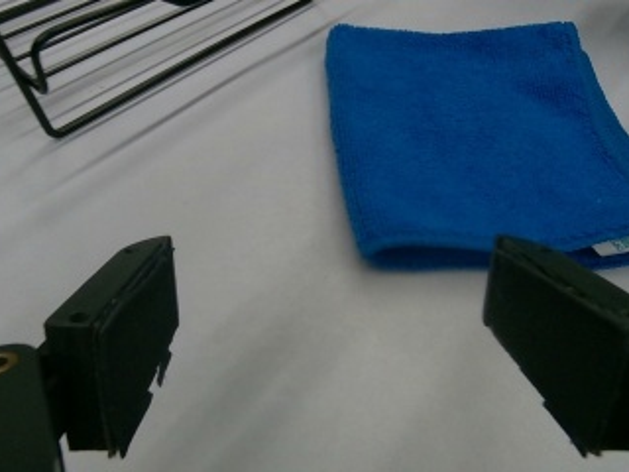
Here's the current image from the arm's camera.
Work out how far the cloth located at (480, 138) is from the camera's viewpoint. about 8.7 in
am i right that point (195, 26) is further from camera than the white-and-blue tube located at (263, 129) I can't tell, because I don't see any white-and-blue tube.
